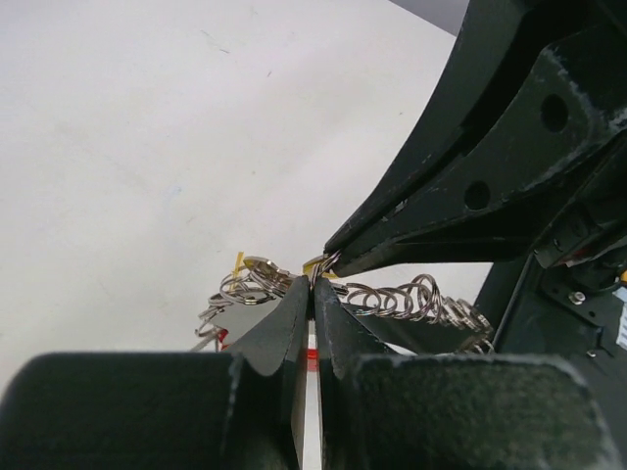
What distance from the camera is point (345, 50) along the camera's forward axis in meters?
0.545

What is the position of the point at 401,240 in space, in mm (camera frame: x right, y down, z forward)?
(33, 0, 148)

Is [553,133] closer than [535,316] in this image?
Yes

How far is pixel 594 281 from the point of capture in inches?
15.50

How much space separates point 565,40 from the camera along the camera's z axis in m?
0.081

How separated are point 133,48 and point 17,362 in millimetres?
385

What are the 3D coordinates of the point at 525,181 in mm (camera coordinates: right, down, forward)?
(54, -15, 98)

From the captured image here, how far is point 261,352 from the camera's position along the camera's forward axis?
0.256 feet

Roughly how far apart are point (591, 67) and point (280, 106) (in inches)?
16.63

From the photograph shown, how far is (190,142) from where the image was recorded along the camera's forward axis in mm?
416

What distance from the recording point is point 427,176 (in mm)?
132

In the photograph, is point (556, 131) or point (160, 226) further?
point (160, 226)

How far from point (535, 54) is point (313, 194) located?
318 mm

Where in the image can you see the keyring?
[411, 298]

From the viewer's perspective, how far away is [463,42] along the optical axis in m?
0.109

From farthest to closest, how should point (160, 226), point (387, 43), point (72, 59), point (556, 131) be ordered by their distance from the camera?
point (387, 43) → point (72, 59) → point (160, 226) → point (556, 131)

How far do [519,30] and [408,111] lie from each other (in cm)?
43.4

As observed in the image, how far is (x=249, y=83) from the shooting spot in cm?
47.8
